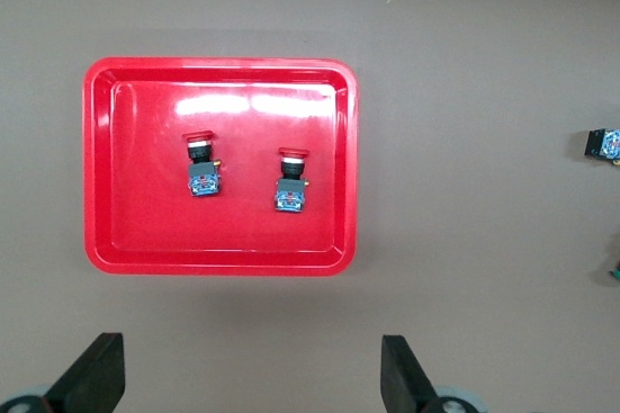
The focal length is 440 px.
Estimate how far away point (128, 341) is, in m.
0.568
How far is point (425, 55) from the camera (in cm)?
54.9
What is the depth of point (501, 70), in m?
0.549
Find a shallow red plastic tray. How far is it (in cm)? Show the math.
Position in the image: (261, 106)
Edge pixels: (85, 165), (356, 167)
Size in pixels = sqrt((356 - 85)^2 + (167 - 165)^2) = 271 px
True size: about 32.9 cm
Depth = focal length * true size / size in pixels = 440 * 32.9 / 271 = 53.4 cm
